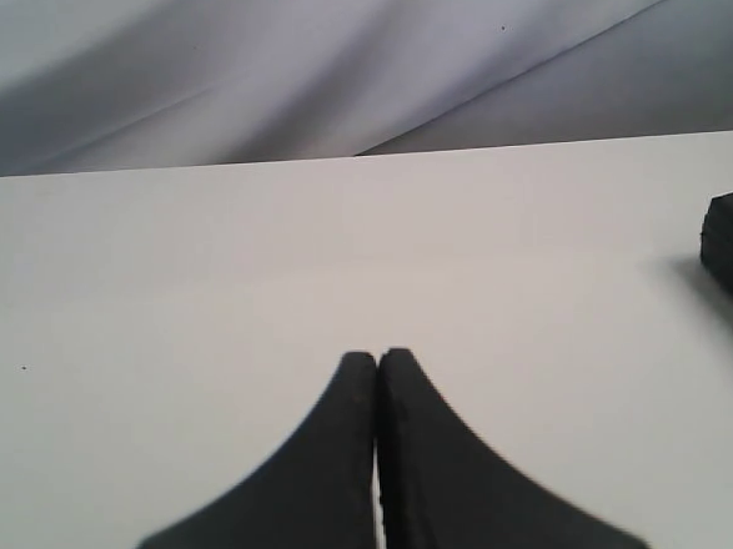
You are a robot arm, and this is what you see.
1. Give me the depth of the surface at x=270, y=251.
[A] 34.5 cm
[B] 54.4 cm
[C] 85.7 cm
B
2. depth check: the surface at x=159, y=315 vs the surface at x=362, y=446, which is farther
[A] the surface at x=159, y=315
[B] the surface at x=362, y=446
A
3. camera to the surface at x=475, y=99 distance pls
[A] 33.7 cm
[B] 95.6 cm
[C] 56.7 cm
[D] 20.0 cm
B
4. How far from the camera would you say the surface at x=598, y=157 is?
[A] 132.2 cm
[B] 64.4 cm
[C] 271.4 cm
B
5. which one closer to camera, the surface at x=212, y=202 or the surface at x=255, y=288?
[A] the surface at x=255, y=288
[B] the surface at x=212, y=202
A
